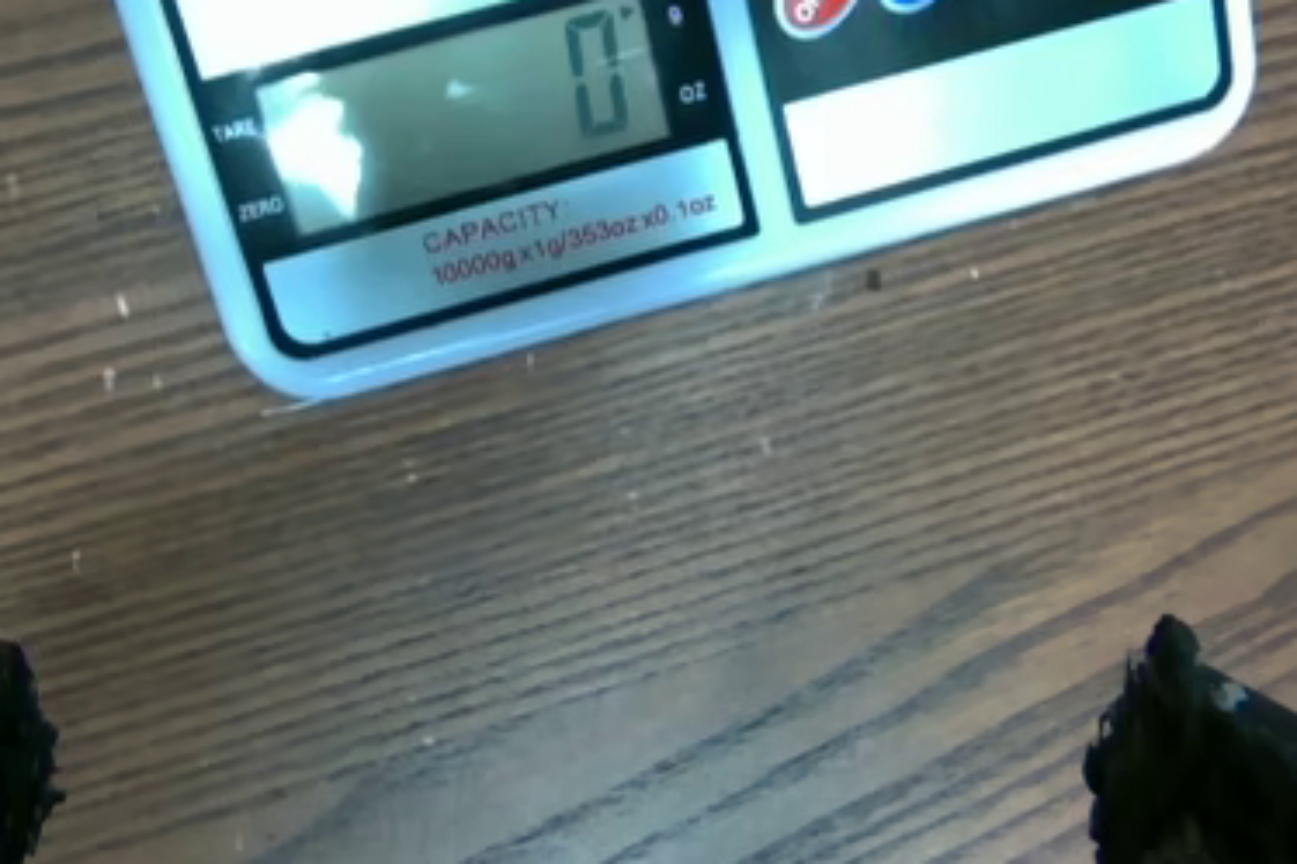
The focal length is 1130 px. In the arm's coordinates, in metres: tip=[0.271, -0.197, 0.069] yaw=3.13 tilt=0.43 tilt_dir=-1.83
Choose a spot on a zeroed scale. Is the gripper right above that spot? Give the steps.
Zeroed scale: at (979, 71)
Spot straight below the gripper: (539, 511)
Offset right in the image ≈ 0.060 m
Offset up in the image ≈ 0.066 m
Image right, in the arm's axes = (cos(yaw), sin(yaw)) = (cos(3.13), sin(3.13)) = (-1.000, 0.012)
Image up, in the arm's axes = (-sin(yaw), cos(yaw)) = (-0.012, -1.000)
Move = offset right × image right + offset up × image up = 0.060 × (-1.000, 0.012) + 0.066 × (-0.012, -1.000) = (-0.061, -0.065) m
Target = tip + move = (0.271, -0.197) + (-0.061, -0.065) = (0.210, -0.262) m
Length of the move = √((-0.061)² + (-0.065)²) = 0.089 m
Lined up (within 0.02 m)? 0.089 ≥ 0.02, so no
